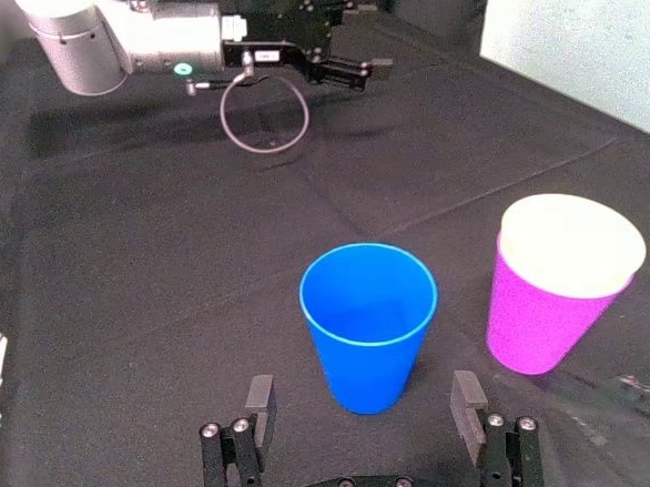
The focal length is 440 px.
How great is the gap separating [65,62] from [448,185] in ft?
1.118

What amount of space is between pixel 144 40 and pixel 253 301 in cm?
23.6

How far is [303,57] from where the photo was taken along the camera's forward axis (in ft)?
1.262

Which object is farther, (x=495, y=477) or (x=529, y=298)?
(x=529, y=298)

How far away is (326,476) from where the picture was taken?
0.219 metres

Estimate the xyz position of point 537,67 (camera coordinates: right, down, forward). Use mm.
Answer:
(423, -351, 863)

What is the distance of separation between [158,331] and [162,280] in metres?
0.048

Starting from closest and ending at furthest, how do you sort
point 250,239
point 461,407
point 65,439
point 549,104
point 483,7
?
point 461,407 → point 65,439 → point 250,239 → point 549,104 → point 483,7

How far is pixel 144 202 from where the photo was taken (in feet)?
1.323

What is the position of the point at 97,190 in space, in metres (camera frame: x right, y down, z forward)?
(-0.217, -0.050, 0.420)

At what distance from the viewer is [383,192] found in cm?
39.7

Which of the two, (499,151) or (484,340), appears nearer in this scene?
(484,340)

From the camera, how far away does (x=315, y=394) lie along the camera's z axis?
25.3cm

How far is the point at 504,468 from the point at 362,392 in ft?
0.295

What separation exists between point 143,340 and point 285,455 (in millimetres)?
126

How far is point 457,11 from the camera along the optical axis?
830mm

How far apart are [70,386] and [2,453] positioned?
0.144ft

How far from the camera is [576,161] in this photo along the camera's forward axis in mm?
420

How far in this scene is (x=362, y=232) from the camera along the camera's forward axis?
1.173 feet

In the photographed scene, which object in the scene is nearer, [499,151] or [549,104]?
[499,151]

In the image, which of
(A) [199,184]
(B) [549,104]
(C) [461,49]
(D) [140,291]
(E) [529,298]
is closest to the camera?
(E) [529,298]

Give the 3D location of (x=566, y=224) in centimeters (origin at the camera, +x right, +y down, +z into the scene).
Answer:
(12.3, -1.0, 21.9)

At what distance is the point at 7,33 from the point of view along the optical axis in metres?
0.378
